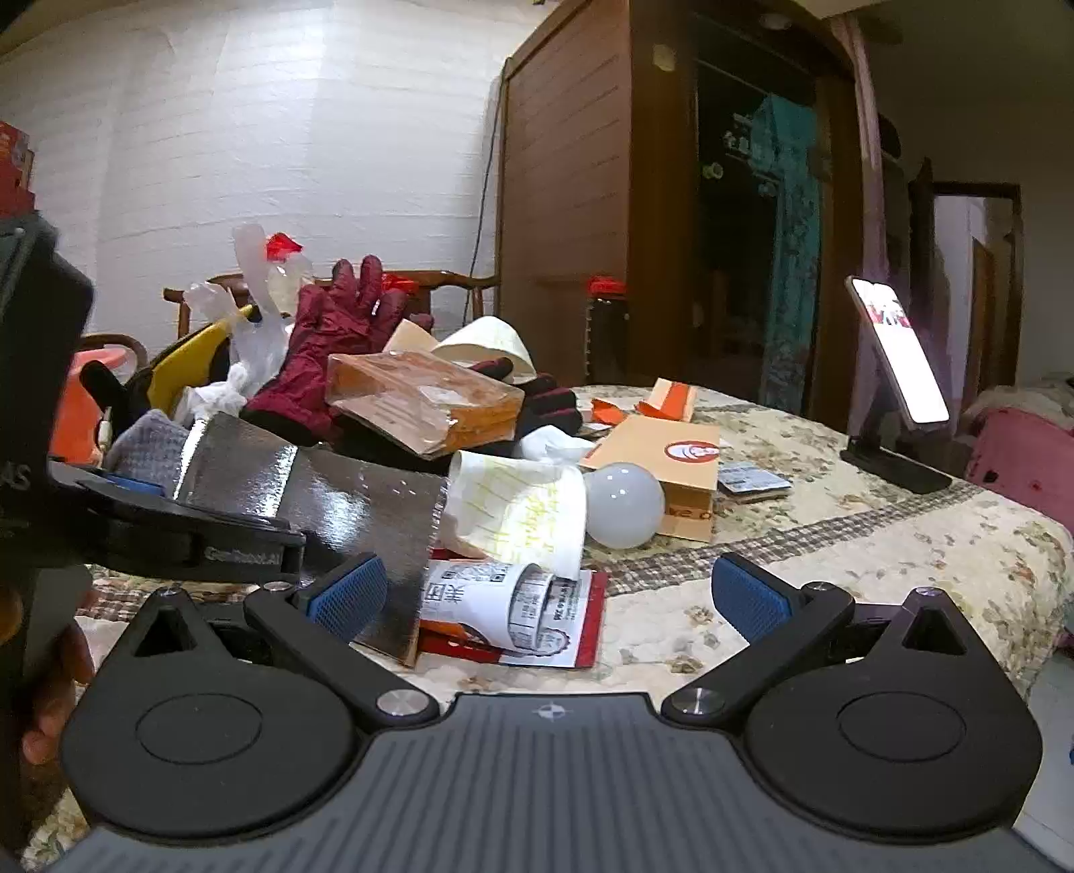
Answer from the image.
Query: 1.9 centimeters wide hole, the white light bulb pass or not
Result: no
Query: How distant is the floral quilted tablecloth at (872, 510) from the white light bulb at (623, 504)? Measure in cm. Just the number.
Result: 21.0
